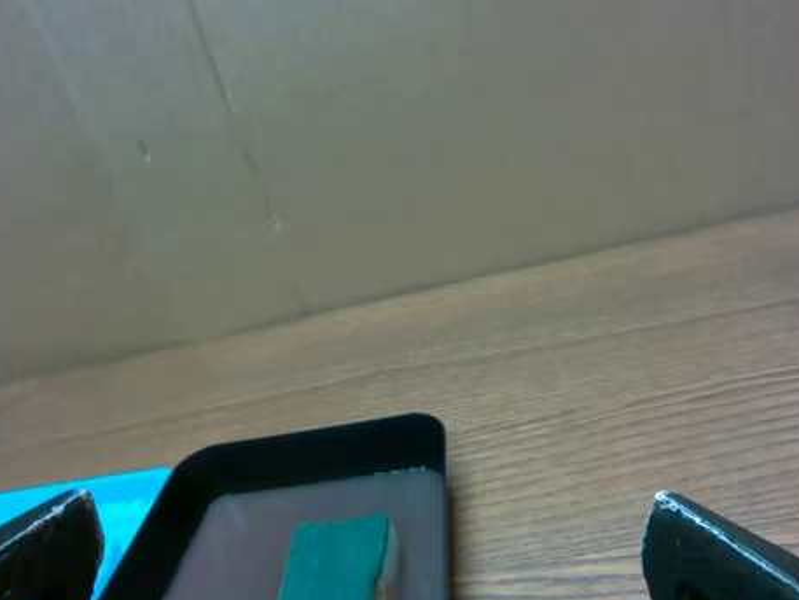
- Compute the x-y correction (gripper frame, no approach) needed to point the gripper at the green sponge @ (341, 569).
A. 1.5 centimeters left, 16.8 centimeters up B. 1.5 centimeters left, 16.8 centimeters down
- B. 1.5 centimeters left, 16.8 centimeters down
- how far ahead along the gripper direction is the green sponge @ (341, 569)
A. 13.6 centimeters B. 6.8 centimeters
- A. 13.6 centimeters
